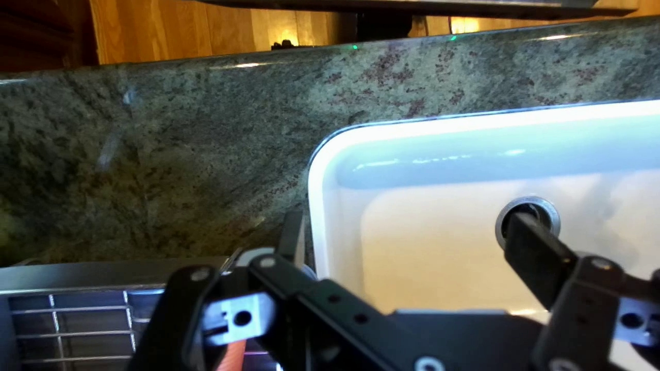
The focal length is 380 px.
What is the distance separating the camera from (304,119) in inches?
16.88

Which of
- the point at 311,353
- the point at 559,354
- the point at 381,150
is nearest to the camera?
the point at 559,354

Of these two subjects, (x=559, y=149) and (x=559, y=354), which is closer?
(x=559, y=354)

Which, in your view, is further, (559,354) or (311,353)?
(311,353)

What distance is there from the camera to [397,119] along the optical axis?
0.43 m

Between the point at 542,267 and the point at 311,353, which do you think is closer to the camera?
the point at 311,353

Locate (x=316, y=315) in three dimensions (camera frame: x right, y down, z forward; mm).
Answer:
(-4, 29, 86)

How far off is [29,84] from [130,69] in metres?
0.12

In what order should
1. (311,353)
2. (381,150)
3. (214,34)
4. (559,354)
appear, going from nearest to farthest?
(559,354) → (311,353) → (381,150) → (214,34)

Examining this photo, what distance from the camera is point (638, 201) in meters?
0.65

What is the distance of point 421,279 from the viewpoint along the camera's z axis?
27.10 inches

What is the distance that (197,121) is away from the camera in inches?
17.00

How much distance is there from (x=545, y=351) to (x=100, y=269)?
0.42 meters

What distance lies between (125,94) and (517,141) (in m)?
0.59

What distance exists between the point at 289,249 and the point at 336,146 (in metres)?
0.32

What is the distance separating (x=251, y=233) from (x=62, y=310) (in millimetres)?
222

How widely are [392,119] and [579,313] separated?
356 mm

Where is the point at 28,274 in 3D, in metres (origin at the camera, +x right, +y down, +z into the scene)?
(-0.309, 0.090, 0.386)

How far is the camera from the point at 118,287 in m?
0.34

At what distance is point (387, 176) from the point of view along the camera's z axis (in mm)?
653

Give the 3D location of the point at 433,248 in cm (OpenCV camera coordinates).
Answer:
(18.2, 11.2, 67.8)

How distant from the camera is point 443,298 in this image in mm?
692

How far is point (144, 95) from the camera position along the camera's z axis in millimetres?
428
